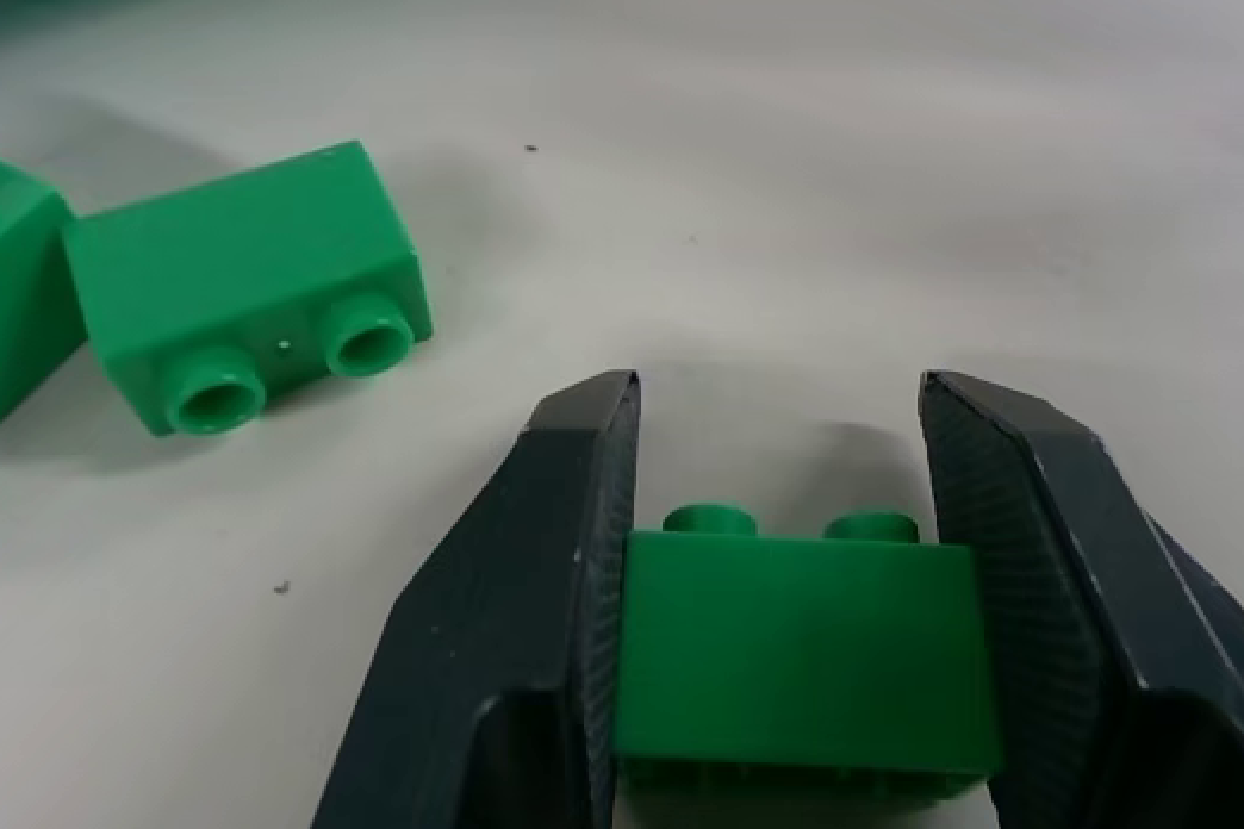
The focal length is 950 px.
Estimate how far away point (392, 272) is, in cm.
10.2
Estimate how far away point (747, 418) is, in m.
0.11
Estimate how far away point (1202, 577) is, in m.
0.07
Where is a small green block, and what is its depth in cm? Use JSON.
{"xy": [249, 284], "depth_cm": 9.8}
